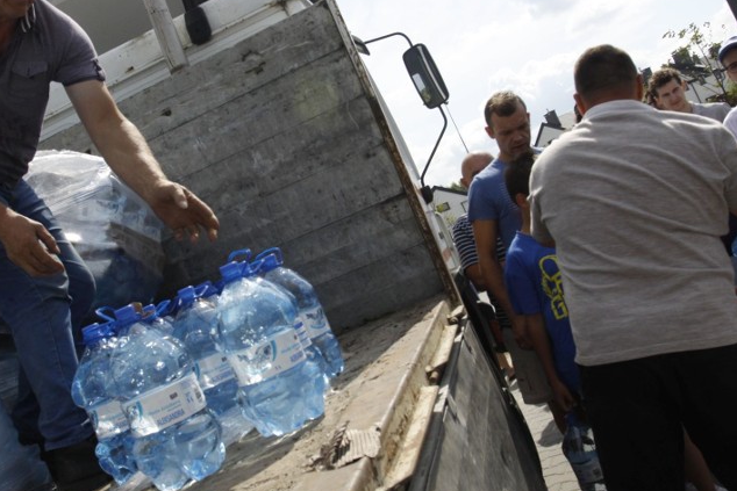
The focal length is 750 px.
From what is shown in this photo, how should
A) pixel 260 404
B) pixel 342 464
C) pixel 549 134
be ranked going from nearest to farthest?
1. pixel 342 464
2. pixel 260 404
3. pixel 549 134

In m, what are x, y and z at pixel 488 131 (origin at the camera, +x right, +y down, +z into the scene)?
(0.65, -0.62, 4.12)

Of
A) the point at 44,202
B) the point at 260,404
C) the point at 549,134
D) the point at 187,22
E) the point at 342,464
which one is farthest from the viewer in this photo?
the point at 549,134

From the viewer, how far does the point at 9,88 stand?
8.06ft

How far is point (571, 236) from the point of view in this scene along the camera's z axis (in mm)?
2533

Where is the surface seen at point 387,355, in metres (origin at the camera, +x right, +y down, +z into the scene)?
(0.06, 0.35, 2.38)

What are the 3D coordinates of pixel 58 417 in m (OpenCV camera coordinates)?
(-0.98, 0.54, 2.33)

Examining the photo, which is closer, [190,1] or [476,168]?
[190,1]

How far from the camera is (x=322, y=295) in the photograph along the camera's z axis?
3.31 metres

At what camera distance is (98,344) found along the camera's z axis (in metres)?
2.22

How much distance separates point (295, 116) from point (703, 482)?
2.42m

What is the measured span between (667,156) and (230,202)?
6.01ft

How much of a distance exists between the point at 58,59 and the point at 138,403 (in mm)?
1393

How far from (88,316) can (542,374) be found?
2.06m

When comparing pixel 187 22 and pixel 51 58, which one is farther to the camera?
pixel 187 22

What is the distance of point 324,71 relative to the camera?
3.19 metres

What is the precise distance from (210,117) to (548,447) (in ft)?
10.5

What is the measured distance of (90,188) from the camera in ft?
10.0

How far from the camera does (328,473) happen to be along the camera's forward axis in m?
1.39

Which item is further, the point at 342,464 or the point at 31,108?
the point at 31,108

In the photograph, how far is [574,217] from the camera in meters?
2.51

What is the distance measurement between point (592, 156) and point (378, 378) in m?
1.04

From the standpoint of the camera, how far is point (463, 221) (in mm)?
5264
